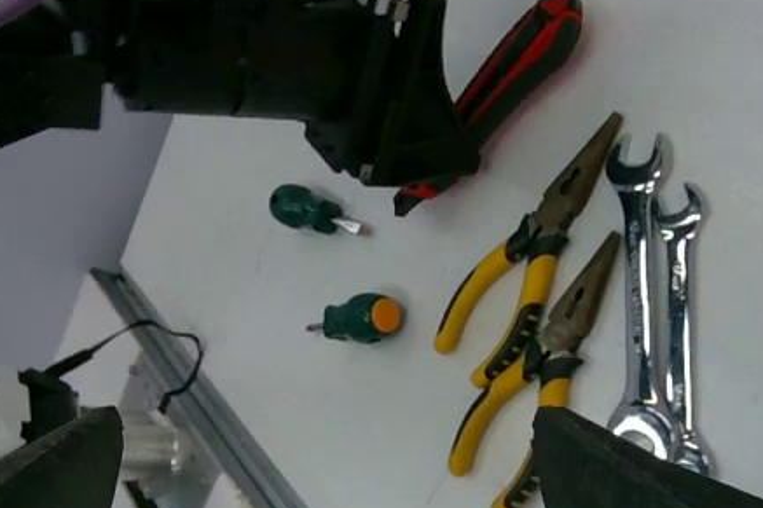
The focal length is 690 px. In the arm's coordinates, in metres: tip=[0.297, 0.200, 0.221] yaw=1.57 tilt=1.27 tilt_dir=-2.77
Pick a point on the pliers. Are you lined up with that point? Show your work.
Pliers: at (547, 356)
Spot straight below the gripper: (734, 453)
Offset right in the image ≈ -0.081 m
Offset up in the image ≈ 0.054 m
Image right, in the arm's axes = (cos(yaw), sin(yaw)) = (cos(1.57), sin(1.57)) = (0.001, 1.000)
Image up, in the arm's axes = (-sin(yaw), cos(yaw)) = (-1.000, 0.001)
Move = offset right × image right + offset up × image up = -0.081 × (0.001, 1.000) + 0.054 × (-1.000, 0.001) = (-0.054, -0.081) m
New position = tip + move = (0.297, 0.200) + (-0.054, -0.081) = (0.243, 0.119) m
Distance to move = √((-0.054)² + (-0.081)²) = 0.097 m
Lined up (within 0.02 m)? 0.097 ≥ 0.02, so no
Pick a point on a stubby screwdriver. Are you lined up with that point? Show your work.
Stubby screwdriver: at (299, 208)
Spot straight below the gripper: (734, 453)
Offset right in the image ≈ -0.263 m
Offset up in the image ≈ 0.192 m
Image right, in the arm's axes = (cos(yaw), sin(yaw)) = (cos(1.57), sin(1.57)) = (0.001, 1.000)
Image up, in the arm's axes = (-sin(yaw), cos(yaw)) = (-1.000, 0.001)
Move = offset right × image right + offset up × image up = -0.263 × (0.001, 1.000) + 0.192 × (-1.000, 0.001) = (-0.192, -0.263) m
New position = tip + move = (0.297, 0.200) + (-0.192, -0.263) = (0.105, -0.063) m
Distance to move = √((-0.192)² + (-0.263)²) = 0.326 m
Lined up (within 0.02 m)? 0.326 ≥ 0.02, so no
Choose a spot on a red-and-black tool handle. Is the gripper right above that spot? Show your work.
Red-and-black tool handle: at (543, 37)
Spot straight below the gripper: (734, 453)
Offset right in the image ≈ -0.049 m
Offset up in the image ≈ 0.219 m
Image right, in the arm's axes = (cos(yaw), sin(yaw)) = (cos(1.57), sin(1.57)) = (0.001, 1.000)
Image up, in the arm's axes = (-sin(yaw), cos(yaw)) = (-1.000, 0.001)
Move = offset right × image right + offset up × image up = -0.049 × (0.001, 1.000) + 0.219 × (-1.000, 0.001) = (-0.219, -0.049) m
New position = tip + move = (0.297, 0.200) + (-0.219, -0.049) = (0.078, 0.151) m
Distance to move = √((-0.219)² + (-0.049)²) = 0.224 m
Lined up (within 0.02 m)? 0.224 ≥ 0.02, so no
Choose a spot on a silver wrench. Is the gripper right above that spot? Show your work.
Silver wrench: at (680, 226)
Spot straight below the gripper: (734, 453)
Offset right in the image ≈ -0.007 m
Offset up in the image ≈ 0.107 m
Image right, in the arm's axes = (cos(yaw), sin(yaw)) = (cos(1.57), sin(1.57)) = (0.001, 1.000)
Image up, in the arm's axes = (-sin(yaw), cos(yaw)) = (-1.000, 0.001)
Move = offset right × image right + offset up × image up = -0.007 × (0.001, 1.000) + 0.107 × (-1.000, 0.001) = (-0.107, -0.007) m
New position = tip + move = (0.297, 0.200) + (-0.107, -0.007) = (0.190, 0.193) m
Distance to move = √((-0.107)² + (-0.007)²) = 0.107 m
Lined up (within 0.02 m)? 0.107 ≥ 0.02, so no
